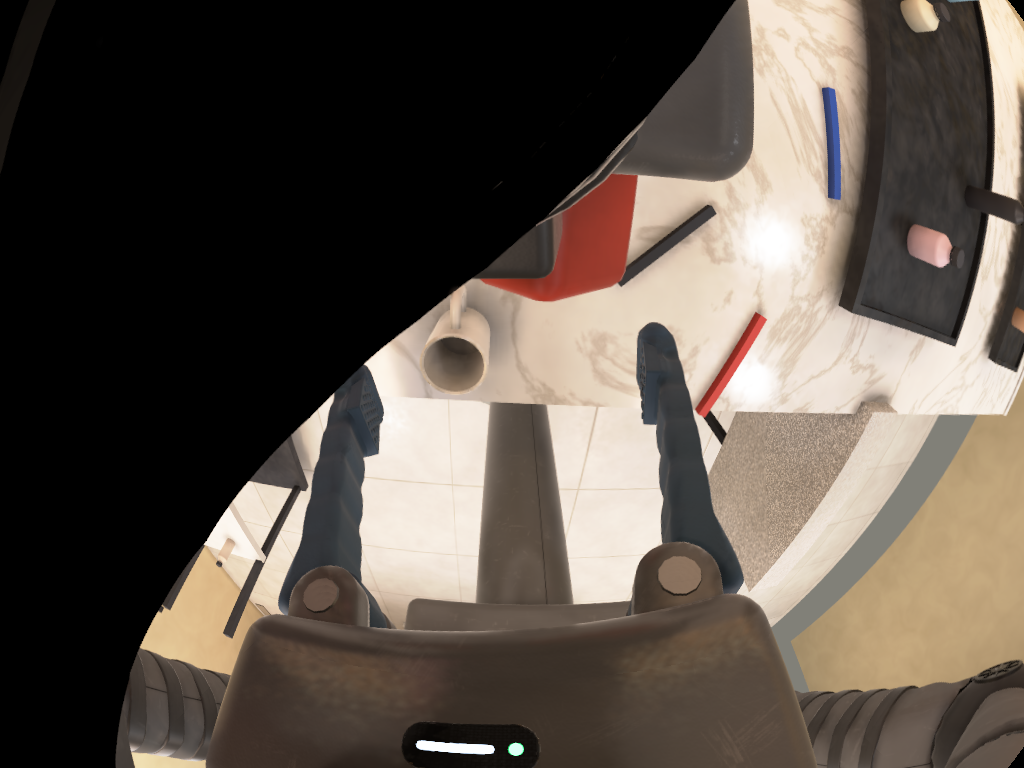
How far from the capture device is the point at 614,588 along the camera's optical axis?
2.28 metres

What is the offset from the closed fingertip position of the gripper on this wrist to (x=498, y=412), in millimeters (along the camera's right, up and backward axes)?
(-27, -72, -688)

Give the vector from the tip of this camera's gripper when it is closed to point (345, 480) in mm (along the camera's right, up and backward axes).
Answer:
(-50, -38, 65)

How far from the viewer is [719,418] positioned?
5.092 ft

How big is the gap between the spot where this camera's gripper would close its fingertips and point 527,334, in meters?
0.29

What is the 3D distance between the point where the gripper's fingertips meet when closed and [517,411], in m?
0.67

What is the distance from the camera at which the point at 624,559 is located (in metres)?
2.09

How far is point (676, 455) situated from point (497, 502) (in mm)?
561

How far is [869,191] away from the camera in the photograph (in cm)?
29.7

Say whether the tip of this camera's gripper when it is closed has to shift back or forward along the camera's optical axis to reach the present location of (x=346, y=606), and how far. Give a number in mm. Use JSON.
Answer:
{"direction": "back", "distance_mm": 111}

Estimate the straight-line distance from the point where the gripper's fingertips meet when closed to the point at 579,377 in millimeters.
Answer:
325

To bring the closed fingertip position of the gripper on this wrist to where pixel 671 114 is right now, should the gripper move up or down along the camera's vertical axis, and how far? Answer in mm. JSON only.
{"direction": "up", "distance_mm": 31}

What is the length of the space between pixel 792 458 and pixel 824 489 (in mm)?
132

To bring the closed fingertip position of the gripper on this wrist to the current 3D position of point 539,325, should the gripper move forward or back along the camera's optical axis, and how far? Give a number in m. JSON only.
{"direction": "forward", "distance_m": 0.276}

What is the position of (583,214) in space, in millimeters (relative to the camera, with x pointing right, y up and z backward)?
(22, 51, -105)

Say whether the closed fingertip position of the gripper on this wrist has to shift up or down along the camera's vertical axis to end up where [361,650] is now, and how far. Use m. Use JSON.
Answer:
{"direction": "down", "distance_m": 0.051}

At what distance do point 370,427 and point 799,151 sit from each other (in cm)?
56.0

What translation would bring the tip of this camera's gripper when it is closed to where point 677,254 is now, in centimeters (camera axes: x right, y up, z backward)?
(20.1, 14.8, -22.8)

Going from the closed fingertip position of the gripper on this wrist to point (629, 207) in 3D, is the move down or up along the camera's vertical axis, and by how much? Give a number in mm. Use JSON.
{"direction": "up", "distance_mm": 57}

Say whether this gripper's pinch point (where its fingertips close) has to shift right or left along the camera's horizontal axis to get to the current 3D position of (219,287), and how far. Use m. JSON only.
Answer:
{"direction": "left", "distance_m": 0.024}
